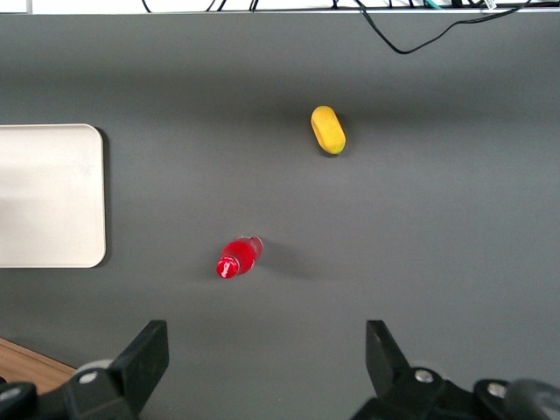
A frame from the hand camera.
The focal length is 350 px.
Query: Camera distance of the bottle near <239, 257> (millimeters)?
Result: Depth: 501 millimeters.
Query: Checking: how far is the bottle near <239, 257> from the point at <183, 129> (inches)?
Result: Looks like 11.0 inches.
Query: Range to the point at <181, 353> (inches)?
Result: That's 26.3 inches.
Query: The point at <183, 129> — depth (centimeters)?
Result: 63.4 centimeters or so.
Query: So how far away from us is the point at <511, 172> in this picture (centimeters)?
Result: Approximately 60.2 centimeters.
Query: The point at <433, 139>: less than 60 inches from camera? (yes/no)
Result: Yes.
